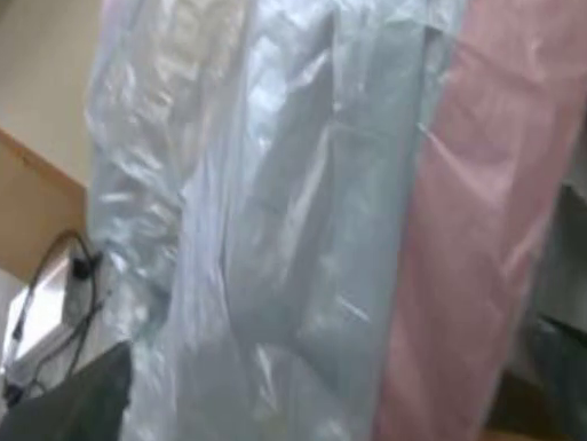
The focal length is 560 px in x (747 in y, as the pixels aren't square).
The spot at pixel (61, 32) lies at roughly 42.0 centimeters from the camera.
The camera is separated from the spot at pixel (39, 345) by 108.7 centimeters.
Judging by eye, the spot at pixel (1, 71) is 44.4 centimeters from the camera.
